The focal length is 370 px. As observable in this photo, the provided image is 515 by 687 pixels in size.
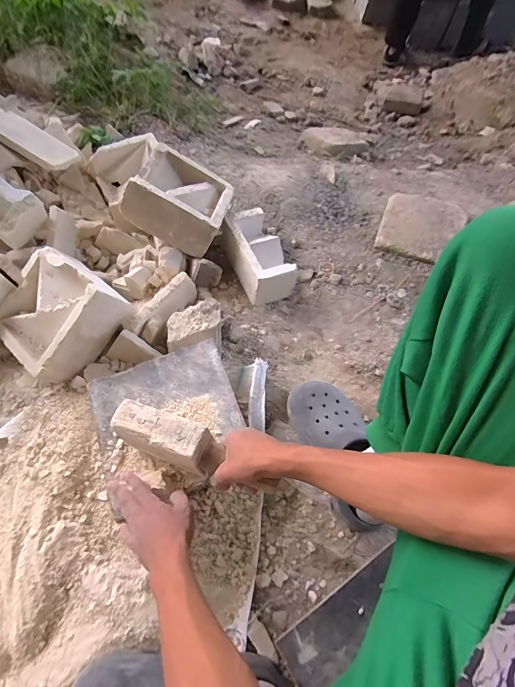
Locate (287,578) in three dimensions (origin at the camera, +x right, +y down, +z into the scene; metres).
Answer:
(0.048, 0.382, 0.598)

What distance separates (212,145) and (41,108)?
0.518 meters

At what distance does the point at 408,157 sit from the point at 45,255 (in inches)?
54.25

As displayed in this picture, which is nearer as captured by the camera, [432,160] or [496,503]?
[496,503]

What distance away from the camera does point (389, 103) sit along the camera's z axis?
5.357ft

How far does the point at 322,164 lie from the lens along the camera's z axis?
1.146 metres

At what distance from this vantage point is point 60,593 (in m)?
0.515

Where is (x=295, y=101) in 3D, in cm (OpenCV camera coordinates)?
(16.7, -107.0, 164.8)

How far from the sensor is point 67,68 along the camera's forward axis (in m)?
1.152

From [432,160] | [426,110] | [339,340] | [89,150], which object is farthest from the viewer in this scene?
[426,110]

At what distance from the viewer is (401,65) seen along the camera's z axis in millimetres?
1870

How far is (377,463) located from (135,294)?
23.84 inches

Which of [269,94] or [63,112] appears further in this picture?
[269,94]

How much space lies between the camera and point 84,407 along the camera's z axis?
2.182ft

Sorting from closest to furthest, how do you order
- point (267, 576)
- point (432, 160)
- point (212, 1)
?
point (267, 576) < point (432, 160) < point (212, 1)

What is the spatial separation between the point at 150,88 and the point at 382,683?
142.5 centimetres

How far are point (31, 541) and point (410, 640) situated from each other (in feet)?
1.685

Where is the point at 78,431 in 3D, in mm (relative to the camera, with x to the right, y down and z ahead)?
(-306, 150, 627)

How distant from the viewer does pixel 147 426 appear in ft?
1.686

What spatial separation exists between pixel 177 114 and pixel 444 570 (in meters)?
1.321

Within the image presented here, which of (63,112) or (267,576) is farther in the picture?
(63,112)

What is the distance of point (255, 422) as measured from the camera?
26.98 inches

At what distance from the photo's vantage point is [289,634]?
46.8 cm
